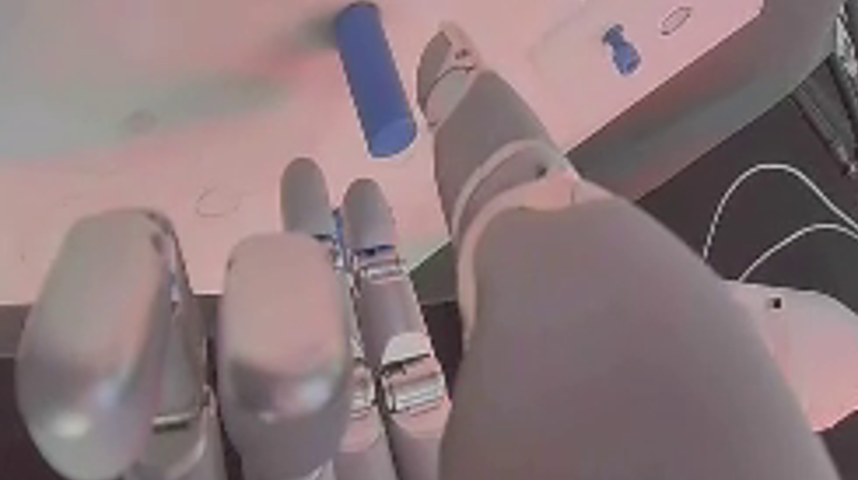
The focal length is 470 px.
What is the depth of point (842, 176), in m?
0.679
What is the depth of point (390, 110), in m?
0.131
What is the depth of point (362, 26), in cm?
13.7
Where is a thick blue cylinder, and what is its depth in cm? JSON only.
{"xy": [369, 64], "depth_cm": 13.3}
